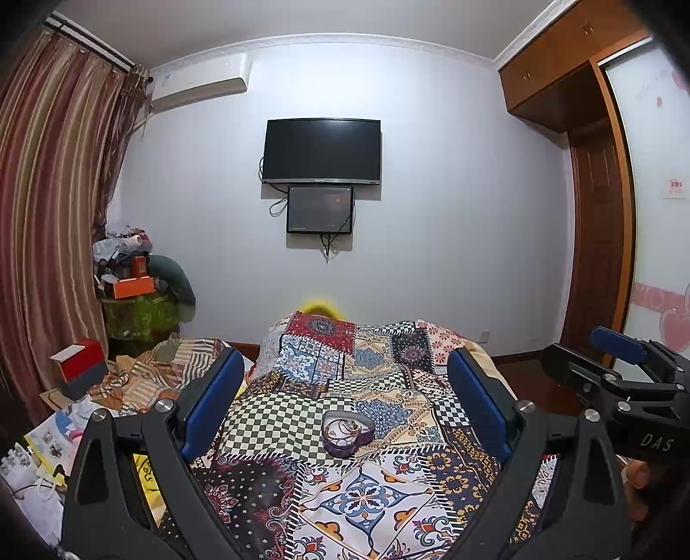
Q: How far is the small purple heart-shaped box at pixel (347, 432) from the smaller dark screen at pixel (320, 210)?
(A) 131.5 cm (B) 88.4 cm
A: A
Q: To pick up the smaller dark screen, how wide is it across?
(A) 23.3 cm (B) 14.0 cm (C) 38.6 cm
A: C
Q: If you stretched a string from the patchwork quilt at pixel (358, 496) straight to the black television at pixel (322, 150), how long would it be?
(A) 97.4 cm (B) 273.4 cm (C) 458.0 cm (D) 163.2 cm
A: D
